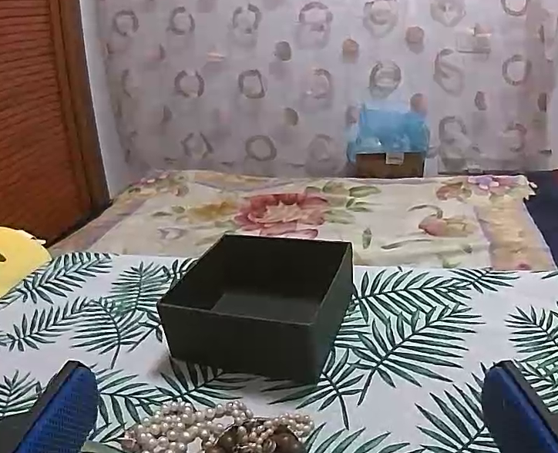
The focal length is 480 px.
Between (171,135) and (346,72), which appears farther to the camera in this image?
(171,135)

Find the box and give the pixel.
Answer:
(257, 306)

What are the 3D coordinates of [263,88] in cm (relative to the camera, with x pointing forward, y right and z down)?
(221.2, -7.7, -65.8)

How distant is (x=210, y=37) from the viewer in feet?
7.040

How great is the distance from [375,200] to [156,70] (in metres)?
1.437

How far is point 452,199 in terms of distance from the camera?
134.9 centimetres

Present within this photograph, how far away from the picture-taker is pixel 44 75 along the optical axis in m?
1.248

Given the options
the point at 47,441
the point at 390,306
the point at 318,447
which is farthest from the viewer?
the point at 390,306

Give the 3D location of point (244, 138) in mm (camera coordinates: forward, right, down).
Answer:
(2321, -170, -436)

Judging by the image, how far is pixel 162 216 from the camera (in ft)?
4.477

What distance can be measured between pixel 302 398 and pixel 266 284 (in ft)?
0.484

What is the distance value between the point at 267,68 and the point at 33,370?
2.003 metres

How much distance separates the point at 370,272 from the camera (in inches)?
18.69

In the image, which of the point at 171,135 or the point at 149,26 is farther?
the point at 171,135

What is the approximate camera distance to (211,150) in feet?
7.792

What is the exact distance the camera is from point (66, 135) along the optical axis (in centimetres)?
138.0

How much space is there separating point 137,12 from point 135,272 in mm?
2043

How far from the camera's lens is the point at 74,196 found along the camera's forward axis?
1.432m
